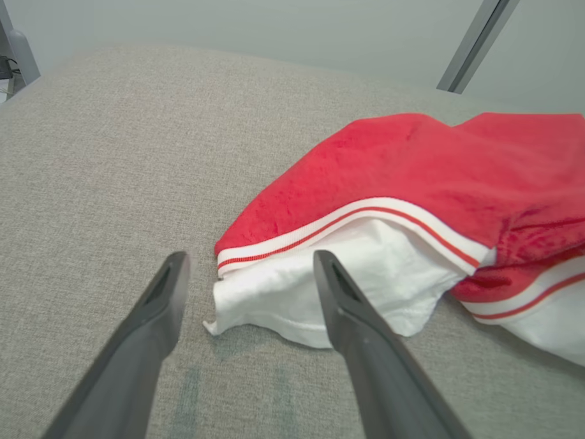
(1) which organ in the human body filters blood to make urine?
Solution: the kidneys
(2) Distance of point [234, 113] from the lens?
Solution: 29.7 cm
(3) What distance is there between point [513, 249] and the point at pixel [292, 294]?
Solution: 11.9 cm
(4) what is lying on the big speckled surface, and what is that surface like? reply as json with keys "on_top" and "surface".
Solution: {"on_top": "crumpled fabric", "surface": "grey-beige speckled surface"}
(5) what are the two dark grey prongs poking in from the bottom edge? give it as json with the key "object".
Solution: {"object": "gripper fingers"}
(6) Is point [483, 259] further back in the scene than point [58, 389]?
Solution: Yes
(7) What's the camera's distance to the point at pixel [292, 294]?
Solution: 15.2 cm
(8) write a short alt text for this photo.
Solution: a robot gripper reaches toward a crumpled piece of red and white cloth on a greyish surface.
